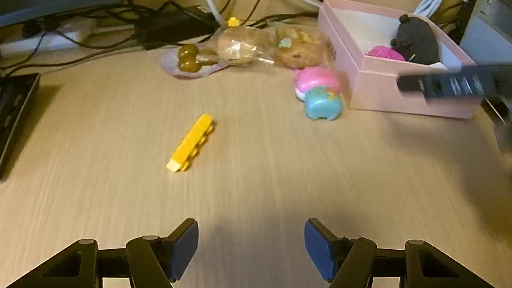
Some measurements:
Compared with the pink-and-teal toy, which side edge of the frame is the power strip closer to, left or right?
Left

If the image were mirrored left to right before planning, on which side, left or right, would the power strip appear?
Right

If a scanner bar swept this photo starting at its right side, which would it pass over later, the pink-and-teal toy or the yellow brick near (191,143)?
The yellow brick

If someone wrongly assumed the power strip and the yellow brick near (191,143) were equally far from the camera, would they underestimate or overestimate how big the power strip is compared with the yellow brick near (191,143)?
Underestimate

